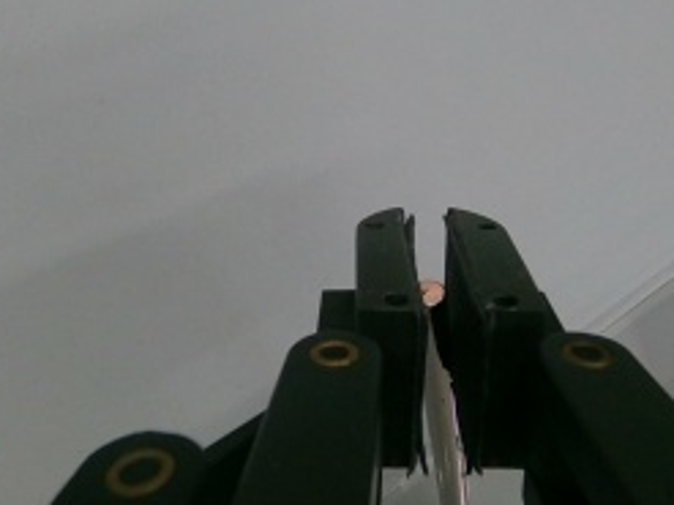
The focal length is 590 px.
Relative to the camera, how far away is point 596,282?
0.167 metres

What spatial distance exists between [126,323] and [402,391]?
85mm

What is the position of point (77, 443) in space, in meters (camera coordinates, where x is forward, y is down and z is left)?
(0.131, 0.041, 0.055)

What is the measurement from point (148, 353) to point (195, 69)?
84 millimetres

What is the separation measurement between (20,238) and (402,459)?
0.112 meters

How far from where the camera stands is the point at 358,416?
6.2 centimetres

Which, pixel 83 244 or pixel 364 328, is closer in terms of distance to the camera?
pixel 364 328

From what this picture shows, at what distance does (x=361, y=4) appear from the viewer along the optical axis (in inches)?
7.70

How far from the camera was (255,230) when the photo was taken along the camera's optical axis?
15.7cm

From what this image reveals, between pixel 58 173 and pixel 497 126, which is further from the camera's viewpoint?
pixel 497 126

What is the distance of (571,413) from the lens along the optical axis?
0.061 meters

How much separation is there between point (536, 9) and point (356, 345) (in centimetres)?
18.2

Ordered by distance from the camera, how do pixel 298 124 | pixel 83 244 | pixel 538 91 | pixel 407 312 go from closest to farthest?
1. pixel 407 312
2. pixel 83 244
3. pixel 298 124
4. pixel 538 91

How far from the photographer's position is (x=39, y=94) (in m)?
0.163

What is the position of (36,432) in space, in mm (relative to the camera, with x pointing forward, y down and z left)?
(131, 38, 64)

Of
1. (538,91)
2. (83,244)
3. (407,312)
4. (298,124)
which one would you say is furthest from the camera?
(538,91)

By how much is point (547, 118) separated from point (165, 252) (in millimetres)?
126

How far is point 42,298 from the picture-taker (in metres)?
0.142

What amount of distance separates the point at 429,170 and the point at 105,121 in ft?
0.302

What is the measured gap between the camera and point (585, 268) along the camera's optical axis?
16.8 cm

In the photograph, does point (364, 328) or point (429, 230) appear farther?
point (429, 230)

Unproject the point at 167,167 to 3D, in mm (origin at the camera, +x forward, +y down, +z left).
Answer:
(160, -23, 45)

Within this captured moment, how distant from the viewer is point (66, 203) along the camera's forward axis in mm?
152
